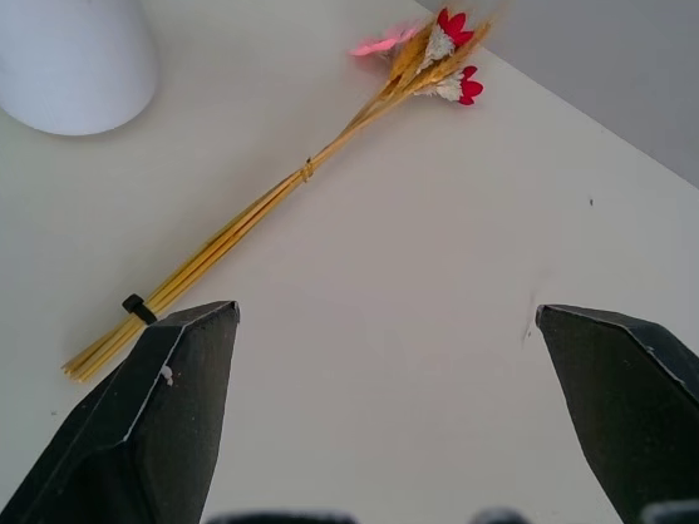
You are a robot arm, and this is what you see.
1. What depth does the camera see the surface at (112, 60) at? No need to be exact. Tell me briefly.
Roughly 0.23 meters.
2. Checking: how far is the slim bouquet at (293, 182) from my camera right now? No need to be exact. Tell me briefly.
The camera is 0.28 meters from the slim bouquet at (293, 182).
3. Give the depth of the surface at (62, 483) relative to the camera. No need to be exact. Tell me briefly.
The camera is 0.05 meters from the surface at (62, 483).
